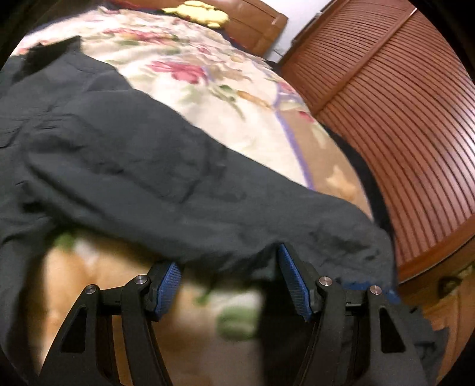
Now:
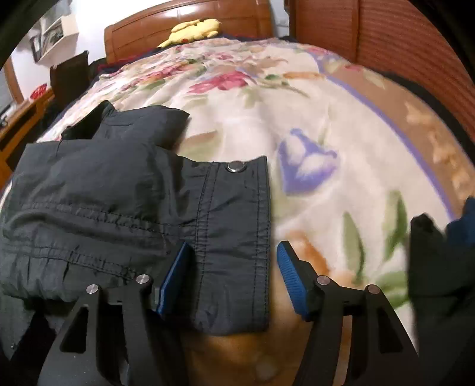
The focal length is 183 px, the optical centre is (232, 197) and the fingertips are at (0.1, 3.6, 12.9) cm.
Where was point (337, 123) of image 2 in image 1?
[253, 153]
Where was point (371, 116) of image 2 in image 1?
[291, 162]
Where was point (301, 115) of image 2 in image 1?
[224, 131]
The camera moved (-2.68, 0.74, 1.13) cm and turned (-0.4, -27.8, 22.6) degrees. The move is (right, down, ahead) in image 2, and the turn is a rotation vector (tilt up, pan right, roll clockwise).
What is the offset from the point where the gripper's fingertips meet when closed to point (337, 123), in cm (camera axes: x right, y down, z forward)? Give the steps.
Match in image 1: (253, 153)
Lens distortion: too large to triangulate
Depth by eye ~ 20.4 cm
Right of the camera ~ 14.2 cm
Down from the camera ~ -10.0 cm
Offset = (right, down, depth) - fingertips = (14.2, -10.0, 20.4) - (0.1, 3.6, 12.9) = (14.1, -13.6, 7.5) cm
If I closed now, would that point be between the fingertips? no
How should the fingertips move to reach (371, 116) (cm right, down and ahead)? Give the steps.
Match in image 1: (291, 162)
Lens distortion: too large to triangulate
Depth by eye ~ 19.2 cm
Right of the camera ~ 20.6 cm
Down from the camera ~ -11.9 cm
Offset = (right, down, depth) - fingertips = (20.6, -11.9, 19.2) - (0.1, 3.6, 12.9) = (20.5, -15.5, 6.3) cm
If I closed now, would that point be between the fingertips? no
